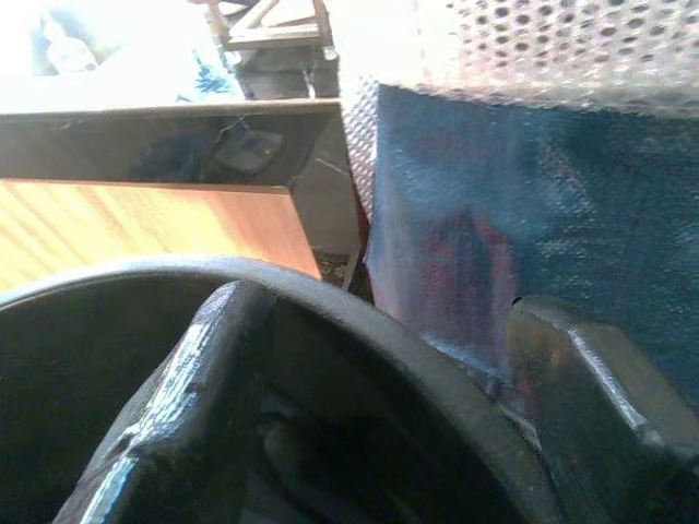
Prompt: Note to self: check how much farther the spot at pixel (x=423, y=260) is from the camera than the spot at pixel (x=191, y=461). Reply in plain English.
Response: Looks like 24.8 cm.

Prompt: Note to self: check how much farther the spot at pixel (x=474, y=317) is from the camera than the spot at pixel (x=655, y=134). Reply in plain English.
Response: Looks like 13.4 cm.

Prompt: Note to self: check how much farther the spot at pixel (x=413, y=134) is from the camera than the spot at pixel (x=604, y=128). Reply in plain English.
Response: Looks like 6.5 cm.

Prompt: From where this photo was taken, how far away is the spot at pixel (x=543, y=281)? Reply in plain English.
Response: Roughly 24.7 cm from the viewpoint.

